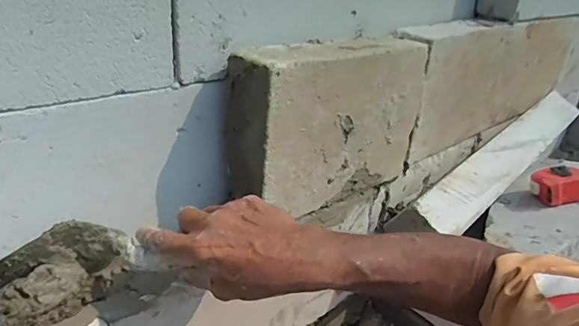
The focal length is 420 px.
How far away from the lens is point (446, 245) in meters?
0.377

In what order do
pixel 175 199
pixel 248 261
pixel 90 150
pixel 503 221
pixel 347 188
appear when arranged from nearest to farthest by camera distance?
pixel 248 261 < pixel 90 150 < pixel 175 199 < pixel 347 188 < pixel 503 221

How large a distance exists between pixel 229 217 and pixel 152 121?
0.158m

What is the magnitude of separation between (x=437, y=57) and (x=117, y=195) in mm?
477

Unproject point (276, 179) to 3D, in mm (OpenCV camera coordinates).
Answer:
(-15, 18, 474)

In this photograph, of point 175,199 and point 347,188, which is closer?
point 175,199

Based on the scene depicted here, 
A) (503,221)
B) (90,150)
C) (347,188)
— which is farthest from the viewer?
(503,221)

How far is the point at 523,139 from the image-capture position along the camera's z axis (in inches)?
33.30

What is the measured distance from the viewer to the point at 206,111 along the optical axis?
48.5 cm

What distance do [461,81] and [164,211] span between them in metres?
0.532

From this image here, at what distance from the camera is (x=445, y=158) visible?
2.596ft

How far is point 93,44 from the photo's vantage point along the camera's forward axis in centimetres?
37.9

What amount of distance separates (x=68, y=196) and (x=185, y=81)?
16.4cm

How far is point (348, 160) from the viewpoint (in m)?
0.557

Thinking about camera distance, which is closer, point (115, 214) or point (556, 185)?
point (115, 214)

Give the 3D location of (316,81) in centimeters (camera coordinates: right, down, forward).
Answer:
(2.9, -8.7, 45.3)

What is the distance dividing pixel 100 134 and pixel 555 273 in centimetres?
41.9

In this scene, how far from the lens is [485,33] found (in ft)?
2.444

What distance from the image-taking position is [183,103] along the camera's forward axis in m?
0.462

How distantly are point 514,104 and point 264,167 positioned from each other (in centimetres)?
72.3

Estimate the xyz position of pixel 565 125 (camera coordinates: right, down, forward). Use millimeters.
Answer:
(632, -86, 969)

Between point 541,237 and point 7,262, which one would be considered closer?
point 7,262

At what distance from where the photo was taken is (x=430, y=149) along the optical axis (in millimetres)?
728
